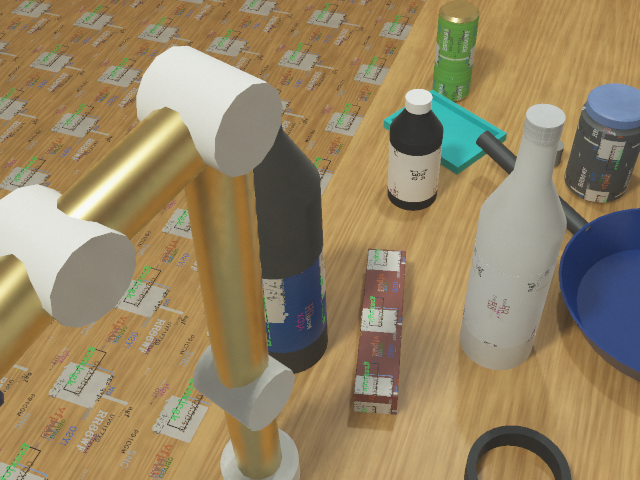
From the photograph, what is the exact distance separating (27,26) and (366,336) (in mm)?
2036

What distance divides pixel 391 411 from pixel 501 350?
0.126 metres

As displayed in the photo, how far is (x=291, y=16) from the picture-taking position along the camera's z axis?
2.412 meters

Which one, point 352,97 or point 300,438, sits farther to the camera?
point 352,97

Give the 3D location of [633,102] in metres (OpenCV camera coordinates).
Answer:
(0.356, -0.156, 0.888)

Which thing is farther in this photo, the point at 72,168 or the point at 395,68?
the point at 72,168

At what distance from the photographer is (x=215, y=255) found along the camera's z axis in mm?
486

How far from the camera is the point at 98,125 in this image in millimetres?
2082

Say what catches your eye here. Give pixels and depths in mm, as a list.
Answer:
- bottle (516,250): 673 mm

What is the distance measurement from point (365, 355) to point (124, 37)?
185.6 centimetres

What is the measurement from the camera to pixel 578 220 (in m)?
0.882

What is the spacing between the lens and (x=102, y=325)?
1.631m

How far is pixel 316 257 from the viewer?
709mm

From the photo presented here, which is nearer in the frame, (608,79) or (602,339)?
(602,339)

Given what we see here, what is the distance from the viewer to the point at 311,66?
87.80 inches

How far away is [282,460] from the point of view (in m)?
0.709

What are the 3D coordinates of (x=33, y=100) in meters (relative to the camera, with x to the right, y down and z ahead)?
(-0.795, -0.387, 2.167)

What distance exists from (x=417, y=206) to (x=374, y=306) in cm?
18.7
